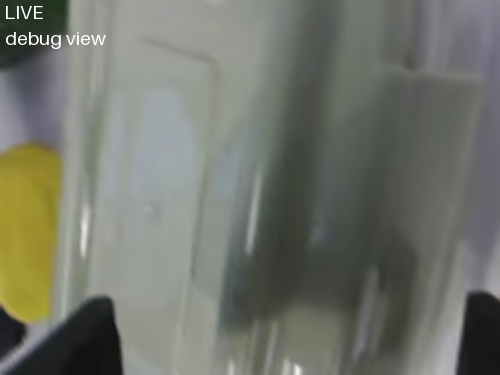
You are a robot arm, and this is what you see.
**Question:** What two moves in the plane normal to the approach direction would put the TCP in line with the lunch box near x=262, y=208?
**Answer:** Jog 4mm left and 21mm up.

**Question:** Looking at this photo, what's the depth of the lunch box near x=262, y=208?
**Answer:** Roughly 122mm from the viewpoint.

